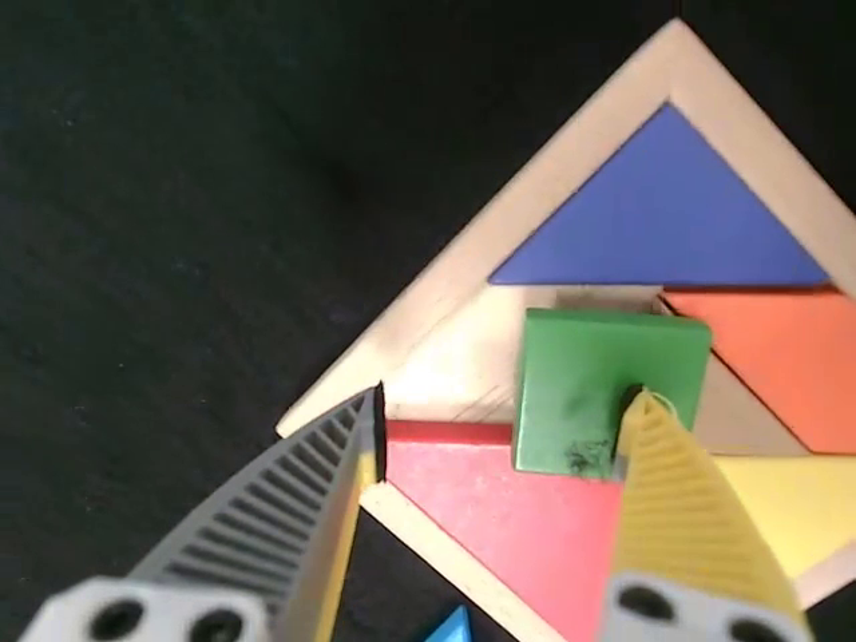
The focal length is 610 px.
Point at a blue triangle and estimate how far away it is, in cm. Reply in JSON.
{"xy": [664, 214], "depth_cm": 11.9}
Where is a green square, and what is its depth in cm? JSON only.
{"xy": [602, 388], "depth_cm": 12.4}
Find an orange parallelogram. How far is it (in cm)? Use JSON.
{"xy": [776, 356], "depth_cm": 12.5}
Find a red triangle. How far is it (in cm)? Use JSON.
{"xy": [508, 527], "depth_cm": 14.8}
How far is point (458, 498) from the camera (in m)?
0.146
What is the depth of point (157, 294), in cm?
14.3
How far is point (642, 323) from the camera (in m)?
0.121
